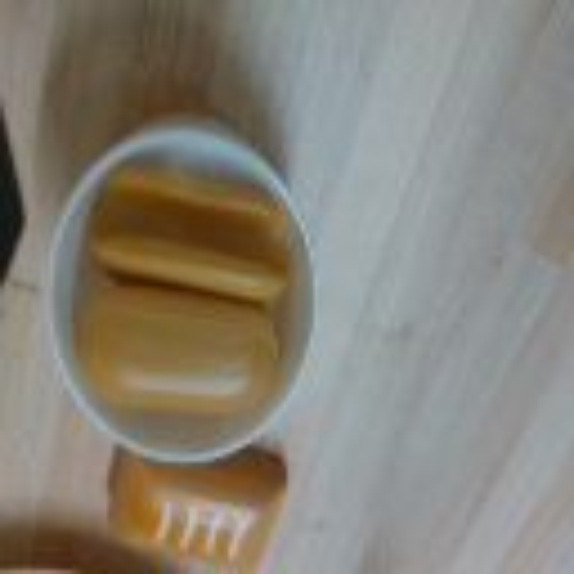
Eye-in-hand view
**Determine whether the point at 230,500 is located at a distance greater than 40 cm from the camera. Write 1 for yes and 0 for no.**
0

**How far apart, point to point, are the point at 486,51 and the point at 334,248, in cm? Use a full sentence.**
The real-world distance between the point at 486,51 and the point at 334,248 is approximately 10 cm.

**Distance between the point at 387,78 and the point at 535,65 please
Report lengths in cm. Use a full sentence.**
distance from the point at 387,78 to the point at 535,65 is roughly 7 cm

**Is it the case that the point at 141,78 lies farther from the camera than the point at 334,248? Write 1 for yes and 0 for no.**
0

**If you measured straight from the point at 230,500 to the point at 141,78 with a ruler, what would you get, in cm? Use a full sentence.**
The 3D distance between the point at 230,500 and the point at 141,78 comes to 17 cm.

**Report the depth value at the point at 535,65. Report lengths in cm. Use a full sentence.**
From the lens, the point at 535,65 is about 25 cm away.

